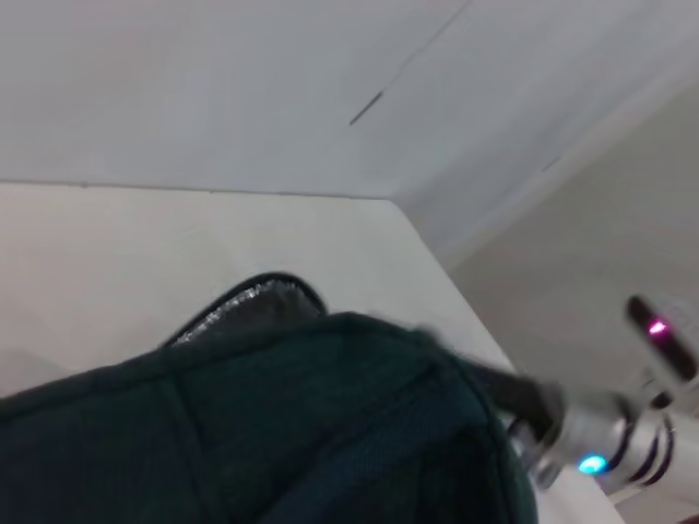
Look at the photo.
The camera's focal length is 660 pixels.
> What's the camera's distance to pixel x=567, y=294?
1519 millimetres
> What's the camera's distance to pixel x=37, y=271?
393 millimetres
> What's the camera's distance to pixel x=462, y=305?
847 millimetres
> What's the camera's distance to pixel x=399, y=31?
503 millimetres
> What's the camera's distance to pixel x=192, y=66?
410 millimetres
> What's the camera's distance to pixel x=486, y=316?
1602 millimetres
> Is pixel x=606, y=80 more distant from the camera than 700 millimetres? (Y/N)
Y
